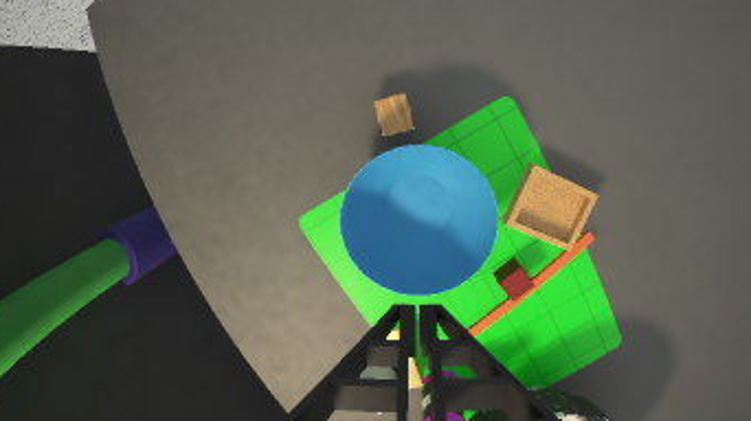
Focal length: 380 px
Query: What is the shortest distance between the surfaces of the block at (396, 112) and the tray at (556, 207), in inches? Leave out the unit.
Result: 5.2
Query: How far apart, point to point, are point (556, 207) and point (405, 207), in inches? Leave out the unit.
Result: 6.9
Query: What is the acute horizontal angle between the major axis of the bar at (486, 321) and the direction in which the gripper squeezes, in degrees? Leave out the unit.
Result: 43
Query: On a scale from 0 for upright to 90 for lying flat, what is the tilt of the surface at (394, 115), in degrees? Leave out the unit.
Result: 90
